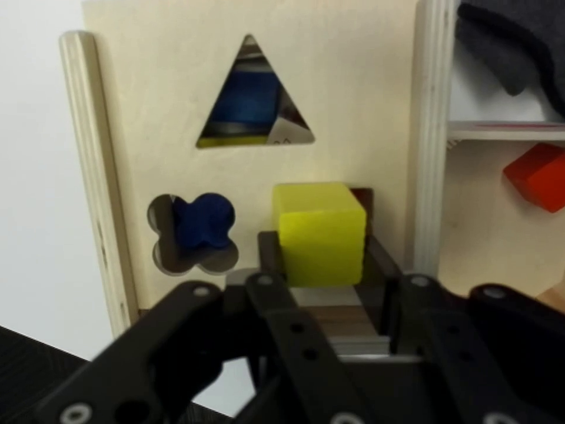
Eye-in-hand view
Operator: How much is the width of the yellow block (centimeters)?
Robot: roughly 3.2 cm
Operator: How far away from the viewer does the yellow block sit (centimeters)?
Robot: roughly 15.9 cm
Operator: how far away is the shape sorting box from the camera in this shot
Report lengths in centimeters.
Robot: roughly 16.5 cm
